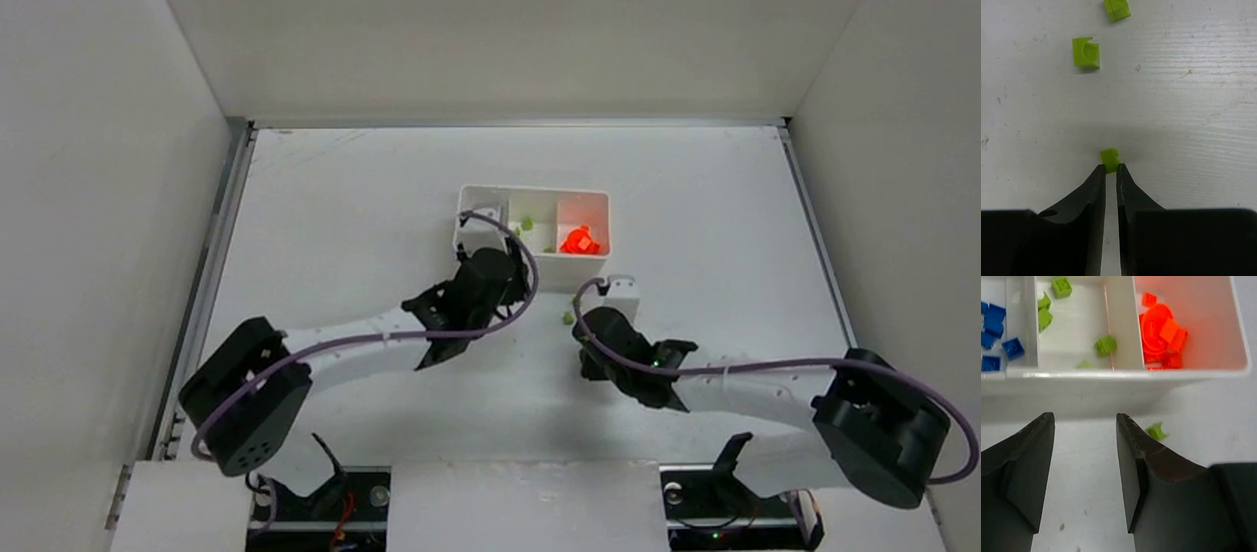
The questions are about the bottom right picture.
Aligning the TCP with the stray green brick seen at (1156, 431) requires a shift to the right.
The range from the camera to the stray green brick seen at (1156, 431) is 11 in.
